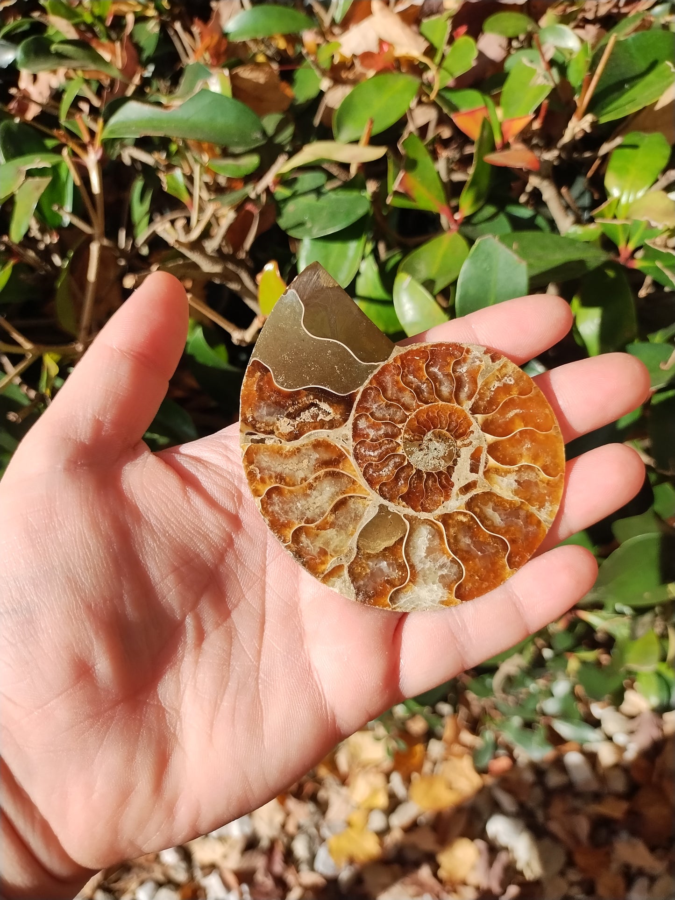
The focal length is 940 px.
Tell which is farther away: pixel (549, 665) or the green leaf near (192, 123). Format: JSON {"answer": "pixel (549, 665)"}
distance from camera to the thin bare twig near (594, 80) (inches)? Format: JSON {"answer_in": 11.0}
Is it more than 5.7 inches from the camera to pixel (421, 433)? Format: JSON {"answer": true}
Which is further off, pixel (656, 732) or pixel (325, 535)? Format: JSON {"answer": "pixel (656, 732)"}
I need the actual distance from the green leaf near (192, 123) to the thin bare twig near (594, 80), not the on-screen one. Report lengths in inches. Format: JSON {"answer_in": 4.8}
